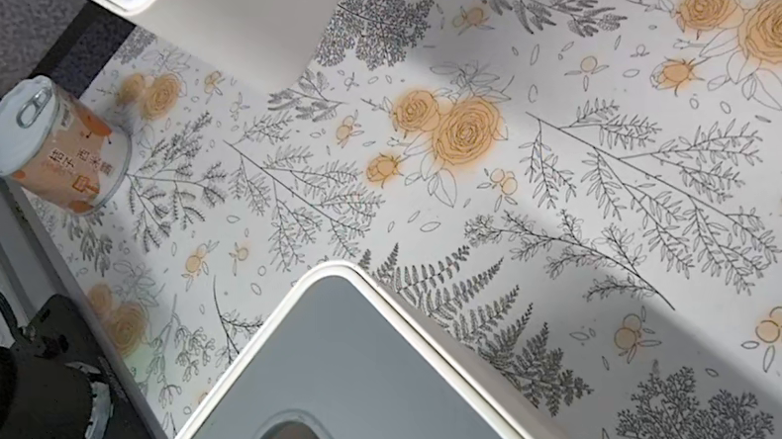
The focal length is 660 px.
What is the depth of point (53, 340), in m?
0.459
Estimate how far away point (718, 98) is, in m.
0.329
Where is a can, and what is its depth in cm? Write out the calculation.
Location: (51, 147)
Edge pixels: (29, 189), (83, 106)
Apparent size = sqrt((83 - 29)^2 + (189 - 106)^2) = 99 px
Physical size: about 6.7 cm
Distance from the camera = focal length * physical size / apparent size = 660 * 6.7 / 99 = 44.7 cm
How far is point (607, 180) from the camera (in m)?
0.339
